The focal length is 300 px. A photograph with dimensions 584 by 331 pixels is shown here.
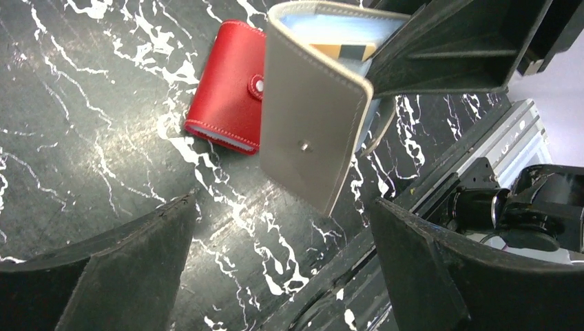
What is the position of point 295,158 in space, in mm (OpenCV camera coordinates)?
(5, -6, 166)

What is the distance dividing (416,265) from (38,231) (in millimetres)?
254

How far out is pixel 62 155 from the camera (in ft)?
0.739

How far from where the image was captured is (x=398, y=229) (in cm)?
11.4

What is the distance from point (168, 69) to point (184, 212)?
0.180 meters

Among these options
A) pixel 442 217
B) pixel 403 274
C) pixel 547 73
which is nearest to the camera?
pixel 403 274

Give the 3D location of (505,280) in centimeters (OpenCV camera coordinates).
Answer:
(4.3, 2.2, 5.8)

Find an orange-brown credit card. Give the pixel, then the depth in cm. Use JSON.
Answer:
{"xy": [341, 52], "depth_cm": 14.9}

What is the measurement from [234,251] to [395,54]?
21.5cm

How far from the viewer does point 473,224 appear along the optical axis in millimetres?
383

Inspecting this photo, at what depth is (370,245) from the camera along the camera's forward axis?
0.357 metres

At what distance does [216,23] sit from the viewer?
28.8cm

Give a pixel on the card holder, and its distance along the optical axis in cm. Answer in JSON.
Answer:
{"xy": [310, 131], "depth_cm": 14.3}

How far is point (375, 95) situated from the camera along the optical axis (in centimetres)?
16.5

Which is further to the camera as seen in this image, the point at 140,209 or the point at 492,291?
the point at 140,209

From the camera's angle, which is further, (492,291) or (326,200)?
(326,200)

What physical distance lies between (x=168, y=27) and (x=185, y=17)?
0.066ft

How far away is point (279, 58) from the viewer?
0.444 ft

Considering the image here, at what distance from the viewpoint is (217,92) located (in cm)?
25.1
